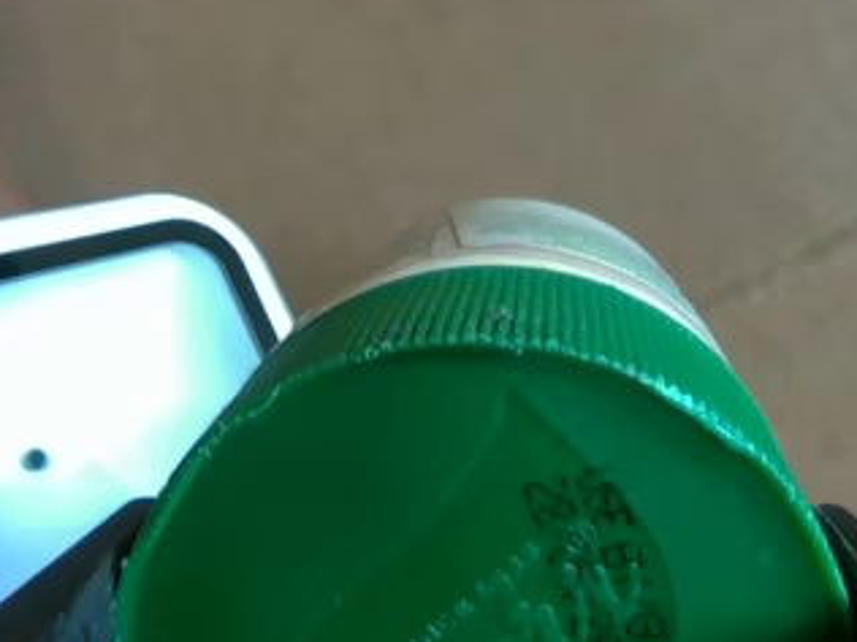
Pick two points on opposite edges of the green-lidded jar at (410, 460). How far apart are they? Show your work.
True size ≈ 4.7 cm
Edges: (185, 460), (785, 460)
Size in pixels = 785 − 185 = 600 px
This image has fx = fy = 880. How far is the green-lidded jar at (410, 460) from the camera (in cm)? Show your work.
Distance = focal length × true size ÷ size in pixels = 880 × 4.7 ÷ 600 = 6.9 cm
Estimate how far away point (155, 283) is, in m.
0.20
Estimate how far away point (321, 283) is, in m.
0.26
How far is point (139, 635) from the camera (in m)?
0.07
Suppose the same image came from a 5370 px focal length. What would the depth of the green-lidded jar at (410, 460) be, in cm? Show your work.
Distance = focal length × true size ÷ size in pixels = 5370 × 4.7 ÷ 600 = 42.1 cm
